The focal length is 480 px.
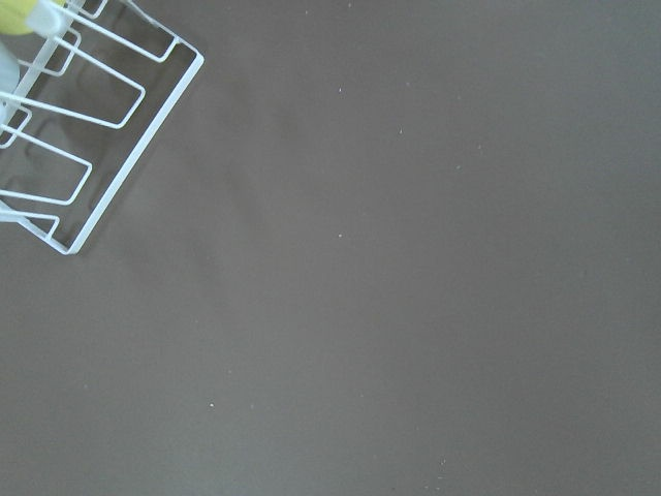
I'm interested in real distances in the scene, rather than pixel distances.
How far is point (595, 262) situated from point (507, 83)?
0.574 feet

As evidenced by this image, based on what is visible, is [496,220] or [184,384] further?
[184,384]

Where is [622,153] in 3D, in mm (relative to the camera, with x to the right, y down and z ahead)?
(252, -84, 414)

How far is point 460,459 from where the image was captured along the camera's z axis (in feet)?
1.432

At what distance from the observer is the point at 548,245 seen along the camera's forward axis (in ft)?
1.387

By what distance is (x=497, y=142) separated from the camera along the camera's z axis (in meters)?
0.423

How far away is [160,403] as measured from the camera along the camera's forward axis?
1.504 feet

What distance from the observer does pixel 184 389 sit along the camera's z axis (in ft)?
1.496

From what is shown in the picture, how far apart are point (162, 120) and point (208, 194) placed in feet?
0.267

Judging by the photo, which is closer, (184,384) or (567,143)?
(567,143)

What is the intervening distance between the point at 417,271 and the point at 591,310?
0.155 metres

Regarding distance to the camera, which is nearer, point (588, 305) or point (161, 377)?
point (588, 305)

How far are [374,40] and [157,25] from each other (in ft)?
0.650

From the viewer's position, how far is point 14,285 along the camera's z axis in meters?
0.467

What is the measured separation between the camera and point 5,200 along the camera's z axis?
1.527 feet

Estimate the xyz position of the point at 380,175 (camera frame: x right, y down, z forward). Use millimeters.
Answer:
(45, -68, 433)

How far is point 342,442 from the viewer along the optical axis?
445 mm

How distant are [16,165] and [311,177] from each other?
0.947 ft

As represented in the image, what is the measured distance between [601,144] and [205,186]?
35.5 cm

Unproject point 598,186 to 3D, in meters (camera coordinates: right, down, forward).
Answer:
(0.233, -0.056, 0.417)

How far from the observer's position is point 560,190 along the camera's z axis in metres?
0.420
